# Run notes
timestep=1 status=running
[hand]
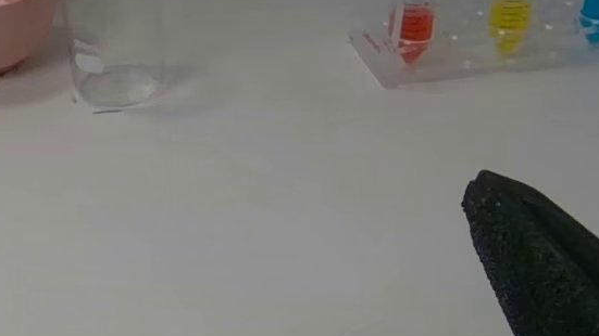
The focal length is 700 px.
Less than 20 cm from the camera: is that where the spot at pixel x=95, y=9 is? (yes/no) No.
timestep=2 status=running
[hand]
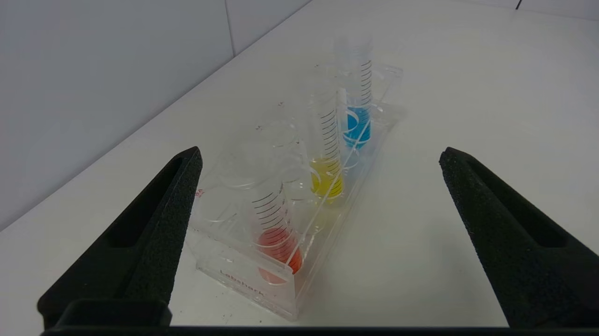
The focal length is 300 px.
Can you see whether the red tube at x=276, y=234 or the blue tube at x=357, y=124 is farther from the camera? The farther one is the blue tube.
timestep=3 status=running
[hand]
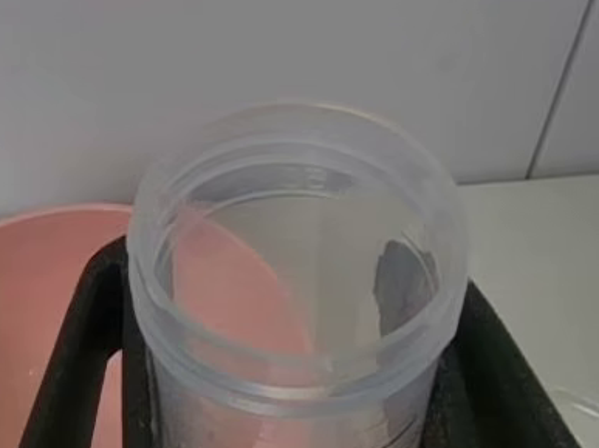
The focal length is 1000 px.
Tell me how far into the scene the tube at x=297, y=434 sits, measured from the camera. About 9.8 cm from the camera.
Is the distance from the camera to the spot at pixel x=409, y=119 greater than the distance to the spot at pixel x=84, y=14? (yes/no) Yes.
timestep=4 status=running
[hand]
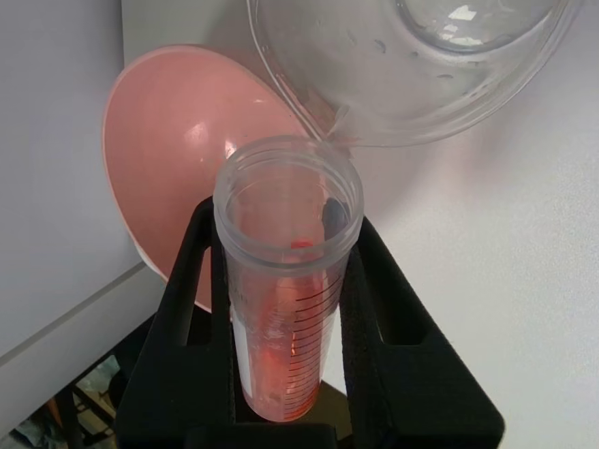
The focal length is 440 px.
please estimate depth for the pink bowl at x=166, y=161 The camera is 26.4 cm from the pink bowl at x=166, y=161.
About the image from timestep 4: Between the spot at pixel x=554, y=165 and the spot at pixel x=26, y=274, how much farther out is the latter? My estimate is 9.5 cm.
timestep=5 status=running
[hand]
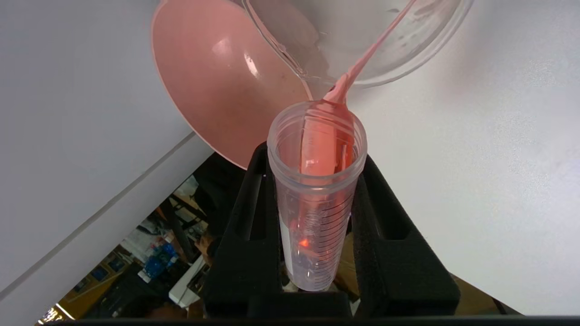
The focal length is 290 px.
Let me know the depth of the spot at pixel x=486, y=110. Close to 19.5 cm.
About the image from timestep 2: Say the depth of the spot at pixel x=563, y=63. That's 44.4 cm.
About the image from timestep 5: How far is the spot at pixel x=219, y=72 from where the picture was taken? That's 26.4 cm.
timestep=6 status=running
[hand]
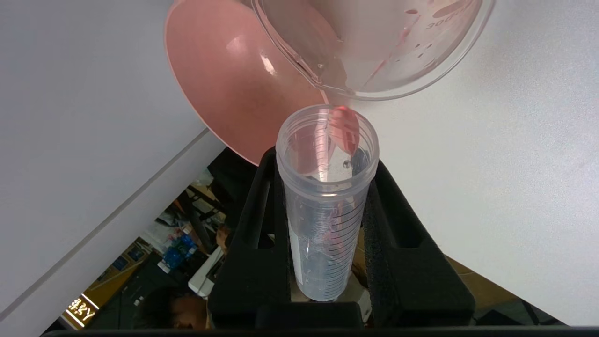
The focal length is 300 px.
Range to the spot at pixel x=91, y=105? 26.6 cm, roughly.
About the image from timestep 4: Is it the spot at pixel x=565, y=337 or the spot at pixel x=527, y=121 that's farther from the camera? The spot at pixel x=565, y=337 is the farther one.
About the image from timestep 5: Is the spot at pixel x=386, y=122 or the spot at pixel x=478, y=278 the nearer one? The spot at pixel x=386, y=122 sits closer.
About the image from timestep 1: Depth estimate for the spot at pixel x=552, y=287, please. About 10.5 cm from the camera.
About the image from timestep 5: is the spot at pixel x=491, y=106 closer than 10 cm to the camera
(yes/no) No.
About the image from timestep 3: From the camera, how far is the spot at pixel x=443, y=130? Maybe 45.5 cm.
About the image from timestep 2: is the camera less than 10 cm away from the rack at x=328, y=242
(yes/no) No.
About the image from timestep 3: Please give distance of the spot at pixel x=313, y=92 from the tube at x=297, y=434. Close to 33.4 cm.
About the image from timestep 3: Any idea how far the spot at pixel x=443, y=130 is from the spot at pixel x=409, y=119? About 1.9 cm, straight-line.
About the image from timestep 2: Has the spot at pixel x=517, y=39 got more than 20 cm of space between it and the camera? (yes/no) Yes.
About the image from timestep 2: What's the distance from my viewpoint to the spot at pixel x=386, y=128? Estimated at 35.4 cm.
